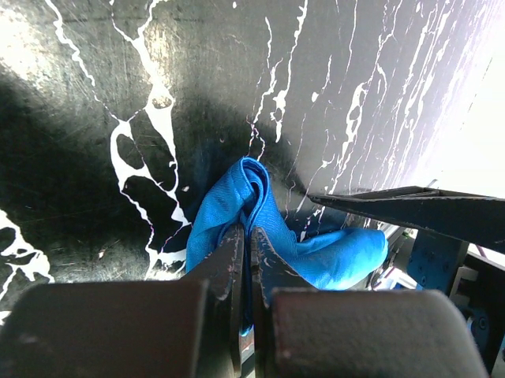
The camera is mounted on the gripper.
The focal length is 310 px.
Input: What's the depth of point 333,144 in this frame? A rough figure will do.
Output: 214 millimeters.
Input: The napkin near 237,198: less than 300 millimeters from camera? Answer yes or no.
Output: Yes.
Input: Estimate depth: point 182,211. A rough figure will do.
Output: 130 millimeters.
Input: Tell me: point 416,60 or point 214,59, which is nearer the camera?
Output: Point 214,59.
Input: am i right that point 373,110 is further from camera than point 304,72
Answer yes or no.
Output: Yes.
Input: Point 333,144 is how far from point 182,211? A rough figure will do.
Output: 126 millimeters.
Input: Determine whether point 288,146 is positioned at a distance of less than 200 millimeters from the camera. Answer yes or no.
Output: Yes.
